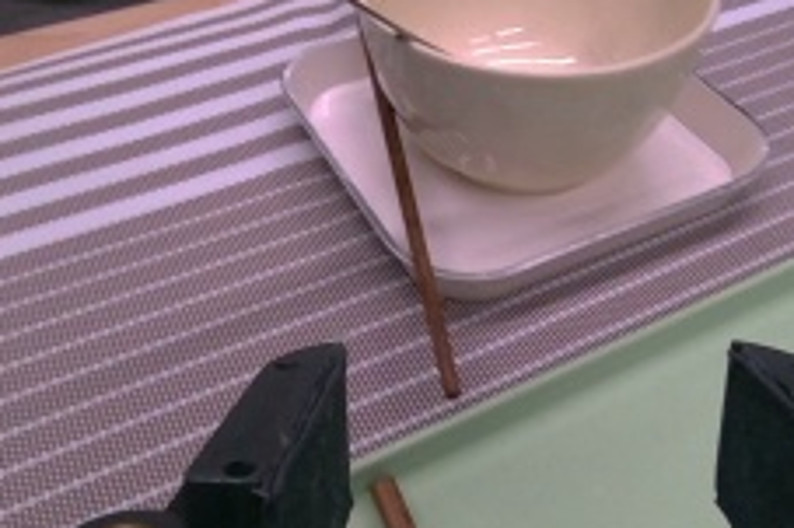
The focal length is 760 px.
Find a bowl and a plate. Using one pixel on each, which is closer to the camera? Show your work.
Bowl: pixel (568, 19), depth ≈ 29.9 cm
Plate: pixel (505, 239), depth ≈ 26.5 cm
Comparison: 26.5 < 29.9
Closer to the camera: plate
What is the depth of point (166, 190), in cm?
28.1
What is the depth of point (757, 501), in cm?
9.2
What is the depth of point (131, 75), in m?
0.33
